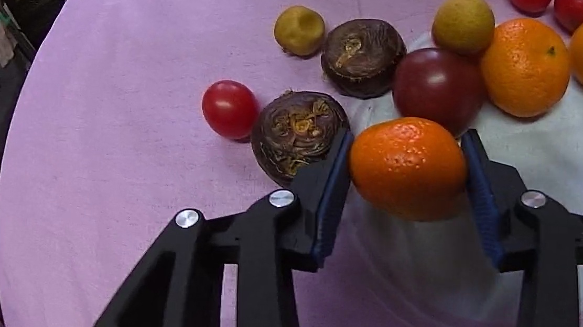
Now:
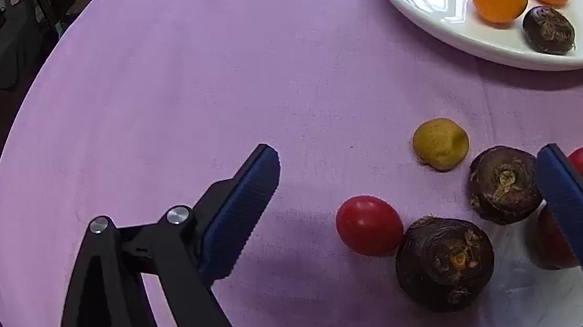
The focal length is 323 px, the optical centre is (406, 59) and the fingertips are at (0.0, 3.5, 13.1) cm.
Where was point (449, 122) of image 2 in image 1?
[301, 8]
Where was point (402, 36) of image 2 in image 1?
out of view
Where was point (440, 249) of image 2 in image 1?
[281, 114]
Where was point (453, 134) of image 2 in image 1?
[300, 15]
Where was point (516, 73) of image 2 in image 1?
out of view
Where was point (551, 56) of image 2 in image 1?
out of view
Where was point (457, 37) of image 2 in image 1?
out of view
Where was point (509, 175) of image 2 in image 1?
[355, 42]
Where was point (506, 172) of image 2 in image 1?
[353, 40]
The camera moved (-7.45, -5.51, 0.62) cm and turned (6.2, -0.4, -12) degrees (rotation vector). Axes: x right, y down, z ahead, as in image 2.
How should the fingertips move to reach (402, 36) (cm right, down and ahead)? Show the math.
In image 1: out of view, so can't triangulate
Depth by eye ≈ 23.6 cm
Right of the camera = (x − centre x) × depth ÷ focal length = (402 − 406) × 23.6 ÷ 323 = -0.3 cm
Down from the camera = (y − centre y) × depth ÷ focal length = (36 − 59) × 23.6 ÷ 323 = -1.7 cm
Offset = (right, down, depth) − fingertips = (-0.3, -1.7, 23.6) − (0.0, 3.5, 13.1) = (-0.3, -5.2, 10.5) cm
If I closed now, would that point be between the fingertips? no
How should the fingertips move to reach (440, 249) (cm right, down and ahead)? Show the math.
In image 1: (281, 114)
Lens distortion: too large to triangulate
Depth by eye ≈ 11.7 cm
Right of the camera ≈ 1.4 cm
Down from the camera ≈ 7.9 cm
Offset = (right, down, depth) − fingertips = (1.4, 7.9, 11.7) − (0.0, 3.5, 13.1) = (1.4, 4.4, -1.4) cm
If I closed now, would that point be between the fingertips? no
